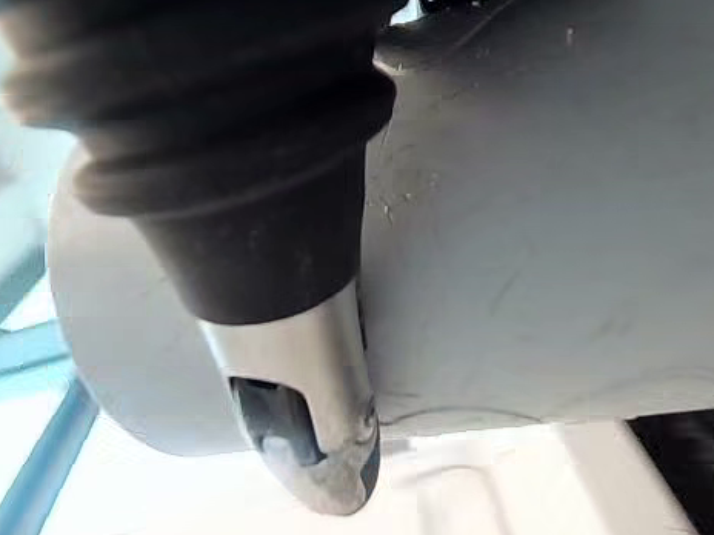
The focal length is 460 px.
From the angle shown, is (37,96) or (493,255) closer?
(37,96)

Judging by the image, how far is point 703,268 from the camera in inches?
2.85

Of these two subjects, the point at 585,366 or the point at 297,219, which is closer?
the point at 297,219

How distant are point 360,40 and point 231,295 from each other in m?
0.036

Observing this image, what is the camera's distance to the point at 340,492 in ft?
0.280

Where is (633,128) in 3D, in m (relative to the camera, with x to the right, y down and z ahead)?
(0.042, -0.021, 0.073)

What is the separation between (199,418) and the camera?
4.07 inches

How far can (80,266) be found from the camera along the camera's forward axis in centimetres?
9.2

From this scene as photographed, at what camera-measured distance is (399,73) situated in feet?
0.276

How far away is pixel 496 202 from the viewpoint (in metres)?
0.075

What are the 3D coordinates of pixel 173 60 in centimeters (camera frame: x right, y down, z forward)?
(-1.8, -2.0, 4.4)

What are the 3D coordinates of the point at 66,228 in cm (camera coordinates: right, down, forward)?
(-6.0, -0.8, 9.2)

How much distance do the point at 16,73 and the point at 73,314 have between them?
0.201 feet

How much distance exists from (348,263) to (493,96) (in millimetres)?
39

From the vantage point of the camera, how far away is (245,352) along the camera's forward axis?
2.72 inches

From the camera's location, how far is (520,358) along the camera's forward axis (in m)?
0.080

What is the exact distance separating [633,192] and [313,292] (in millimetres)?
50

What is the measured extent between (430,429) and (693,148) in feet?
0.216

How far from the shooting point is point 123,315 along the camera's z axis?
9.4 centimetres

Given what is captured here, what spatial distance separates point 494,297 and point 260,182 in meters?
0.044

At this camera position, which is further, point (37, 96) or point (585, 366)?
point (585, 366)
